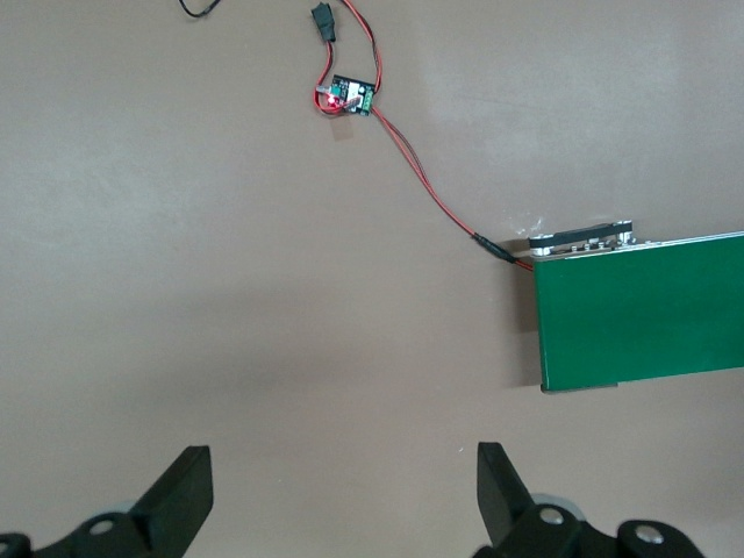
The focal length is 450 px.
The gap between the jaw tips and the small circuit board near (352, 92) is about 442mm.
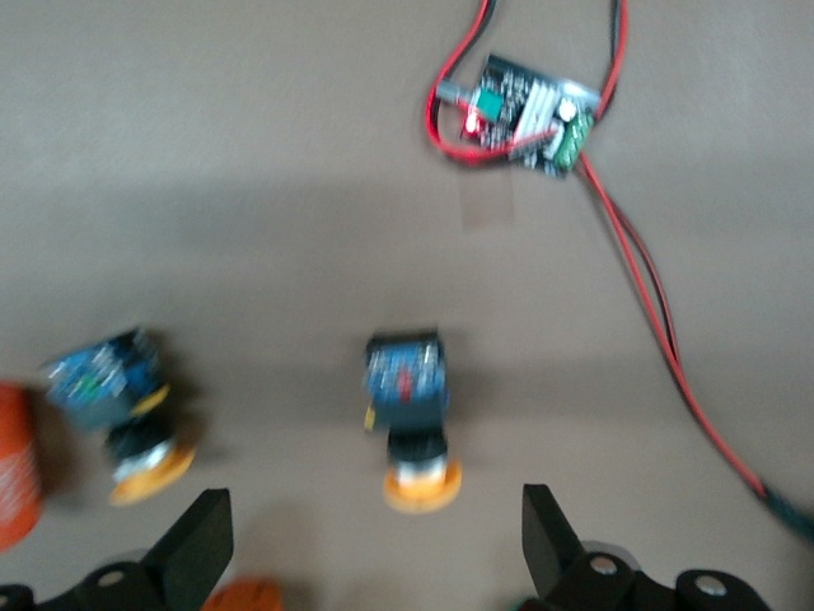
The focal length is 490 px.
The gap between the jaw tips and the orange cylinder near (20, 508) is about 223mm.
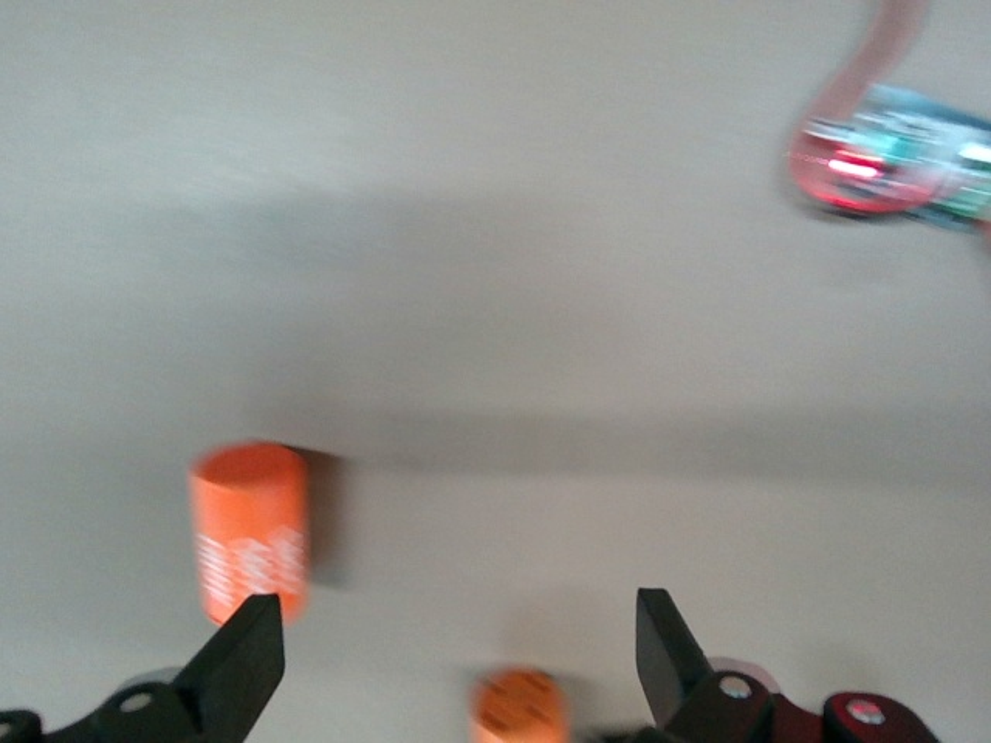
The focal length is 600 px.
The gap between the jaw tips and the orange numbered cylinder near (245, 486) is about 145mm.
